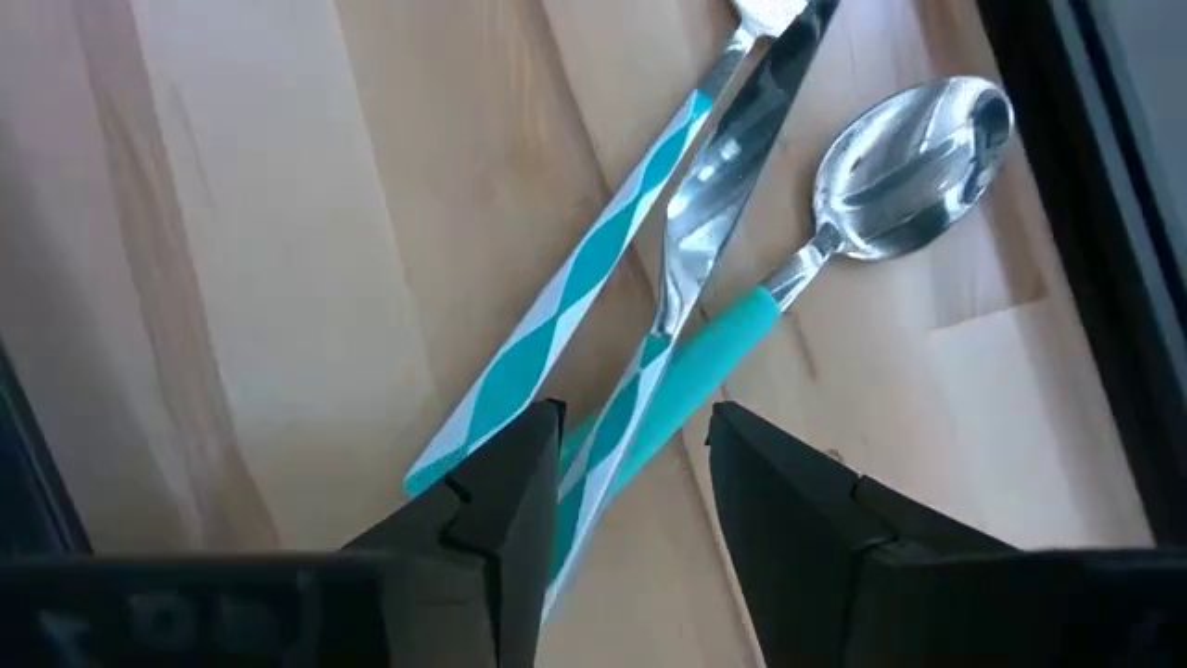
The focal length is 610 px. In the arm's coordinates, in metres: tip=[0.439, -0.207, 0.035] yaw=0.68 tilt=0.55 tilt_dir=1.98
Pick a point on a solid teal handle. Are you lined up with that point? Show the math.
Solid teal handle: pixel (696, 373)
Where the gripper would land: (624, 435)
Offset right in the image ≈ 0.019 m
Offset up in the image ≈ 0.014 m
Image right, in the arm's axes = (cos(yaw), sin(yaw)) = (cos(0.68), sin(0.68)) = (0.778, 0.629)
Image up, in the arm's axes = (-sin(yaw), cos(yaw)) = (-0.629, 0.778)
Move = offset right × image right + offset up × image up = 0.019 × (0.778, 0.629) + 0.014 × (-0.629, 0.778) = (0.006, 0.023) m
Goal = tip + move = (0.439, -0.207) + (0.006, 0.023) = (0.445, -0.184) m
Length of the move = √(0.006² + 0.023²) = 0.024 m
Lined up (within 0.02 m)? 0.024 ≥ 0.02, so no
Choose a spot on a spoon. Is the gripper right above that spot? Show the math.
Spoon: pixel (909, 153)
Where the gripper would land: (624, 435)
Offset right in the image ≈ 0.074 m
Offset up in the image ≈ 0.071 m
Image right, in the arm's axes = (cos(yaw), sin(yaw)) = (cos(0.68), sin(0.68)) = (0.778, 0.629)
Image up, in the arm's axes = (-sin(yaw), cos(yaw)) = (-0.629, 0.778)
Move = offset right × image right + offset up × image up = 0.074 × (0.778, 0.629) + 0.071 × (-0.629, 0.778) = (0.013, 0.102) m
Goal = tip + move = (0.439, -0.207) + (0.013, 0.102) = (0.452, -0.105) m
Length of the move = √(0.013² + 0.102²) = 0.103 m
Lined up (within 0.02 m)? 0.103 ≥ 0.02, so no
